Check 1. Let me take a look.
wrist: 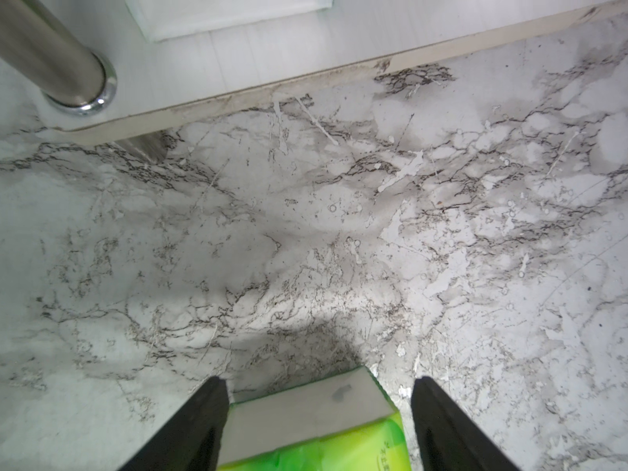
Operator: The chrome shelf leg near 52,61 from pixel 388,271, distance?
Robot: Straight-line distance, the chrome shelf leg near 52,61 to pixel 388,271: 7.9 inches.
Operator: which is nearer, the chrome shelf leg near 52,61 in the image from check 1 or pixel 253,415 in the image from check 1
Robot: Of the chrome shelf leg near 52,61 in the image from check 1 and pixel 253,415 in the image from check 1, the camera is closer to the chrome shelf leg near 52,61 in the image from check 1.
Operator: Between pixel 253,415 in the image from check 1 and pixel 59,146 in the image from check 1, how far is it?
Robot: The actual distance between pixel 59,146 in the image from check 1 and pixel 253,415 in the image from check 1 is close to 8.0 inches.
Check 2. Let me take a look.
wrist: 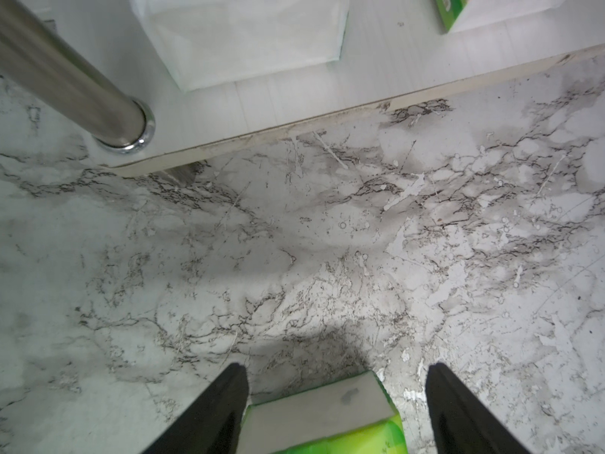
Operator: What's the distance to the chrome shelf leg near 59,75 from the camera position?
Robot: Seen from the camera, the chrome shelf leg near 59,75 lies at a depth of 4.0 inches.
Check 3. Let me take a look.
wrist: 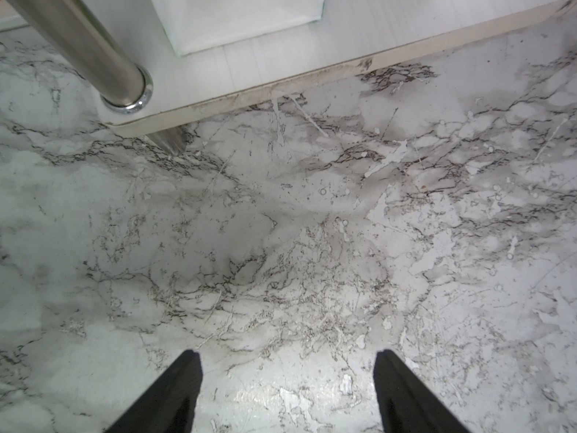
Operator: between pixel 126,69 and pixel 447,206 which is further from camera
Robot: Between pixel 447,206 and pixel 126,69, the one that lies farther from the camera is pixel 447,206.
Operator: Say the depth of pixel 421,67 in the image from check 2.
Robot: The distance between the lens and pixel 421,67 in the image from check 2 is 6.0 inches.
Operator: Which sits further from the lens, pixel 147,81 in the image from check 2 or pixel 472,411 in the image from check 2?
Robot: Comparing how far pixel 472,411 in the image from check 2 and pixel 147,81 in the image from check 2 are from the camera, the farther is pixel 147,81 in the image from check 2.
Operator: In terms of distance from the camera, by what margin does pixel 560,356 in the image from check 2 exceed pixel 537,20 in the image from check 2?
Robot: Pixel 560,356 in the image from check 2 sits deeper in the scene than pixel 537,20 in the image from check 2, by 1.5 inches.
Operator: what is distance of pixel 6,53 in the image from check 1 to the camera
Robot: From the lens, pixel 6,53 in the image from check 1 is about 3.5 inches away.
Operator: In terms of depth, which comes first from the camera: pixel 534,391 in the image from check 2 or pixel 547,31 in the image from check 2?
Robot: Of pixel 547,31 in the image from check 2 and pixel 534,391 in the image from check 2, the one nearer the lens is pixel 547,31 in the image from check 2.
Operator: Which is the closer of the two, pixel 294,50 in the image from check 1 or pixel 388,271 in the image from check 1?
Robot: Of the two, pixel 294,50 in the image from check 1 and pixel 388,271 in the image from check 1, the one nearest the camera is pixel 294,50 in the image from check 1.
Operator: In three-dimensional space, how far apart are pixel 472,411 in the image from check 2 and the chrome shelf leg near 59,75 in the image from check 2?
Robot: Pixel 472,411 in the image from check 2 and the chrome shelf leg near 59,75 in the image from check 2 sit about 6.6 inches from each other.
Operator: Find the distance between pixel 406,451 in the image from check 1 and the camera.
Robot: The distance between the camera and pixel 406,451 in the image from check 1 comes out to 5.3 inches.
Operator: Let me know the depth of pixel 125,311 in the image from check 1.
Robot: In camera coordinates, pixel 125,311 in the image from check 1 has a depth of 6.8 inches.
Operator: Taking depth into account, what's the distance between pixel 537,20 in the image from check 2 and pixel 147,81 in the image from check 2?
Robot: The segment joining pixel 537,20 in the image from check 2 and pixel 147,81 in the image from check 2 has a length of 9.9 inches.
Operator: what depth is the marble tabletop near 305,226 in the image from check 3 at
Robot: The marble tabletop near 305,226 in the image from check 3 appears at a camera distance of 7.9 inches.
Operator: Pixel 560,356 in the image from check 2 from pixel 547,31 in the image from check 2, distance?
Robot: In the real scene, pixel 560,356 in the image from check 2 and pixel 547,31 in the image from check 2 are separated by 9.5 inches, point to point.
